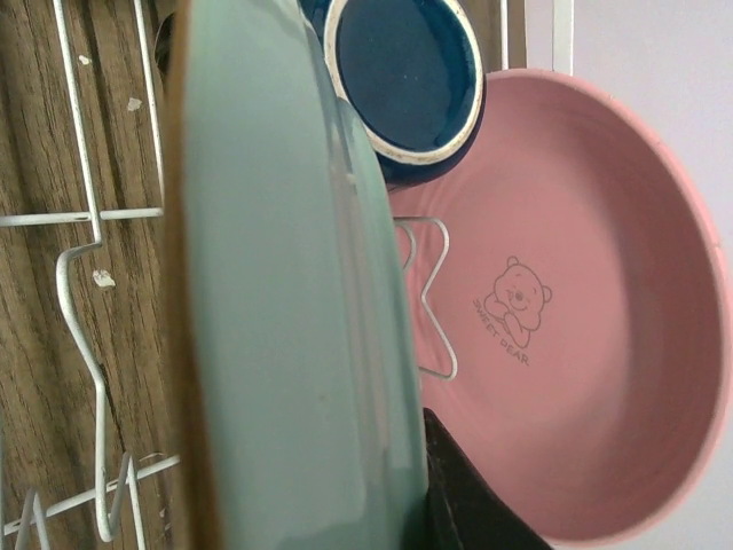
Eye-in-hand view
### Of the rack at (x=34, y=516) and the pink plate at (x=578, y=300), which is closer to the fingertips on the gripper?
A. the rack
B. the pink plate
B.

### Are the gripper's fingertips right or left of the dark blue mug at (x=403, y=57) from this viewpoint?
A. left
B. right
A.

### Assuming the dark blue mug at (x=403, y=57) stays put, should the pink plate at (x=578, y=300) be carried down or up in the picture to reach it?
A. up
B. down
A.

